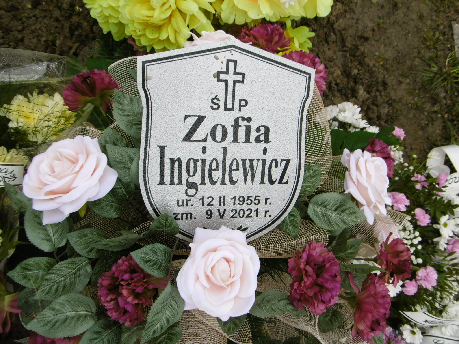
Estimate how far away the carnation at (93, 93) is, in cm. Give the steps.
Edges: (63, 88), (117, 88)
Physical size ~ 7.7 cm
Size in pixels = 117 - 63 = 54 px
Focal length ~ 320 px
Distance = focal length * physical size / size in pixels = 320 * 7.7 / 54 = 45.6 cm
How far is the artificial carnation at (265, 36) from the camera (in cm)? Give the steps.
Edges: (242, 29), (290, 44)
Physical size ~ 7.5 cm
Size in pixels = sqrt((290 - 242)**2 + (44 - 29)**2) = 50 px
Distance = focal length * physical size / size in pixels = 320 * 7.5 / 50 = 48.0 cm
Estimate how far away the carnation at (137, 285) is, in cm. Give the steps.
Edges: (142, 268), (109, 316)
Physical size ~ 7.9 cm
Size in pixels = sqrt((142 - 109)**2 + (316 - 268)**2) = 58 px
Distance = focal length * physical size / size in pixels = 320 * 7.9 / 58 = 43.6 cm
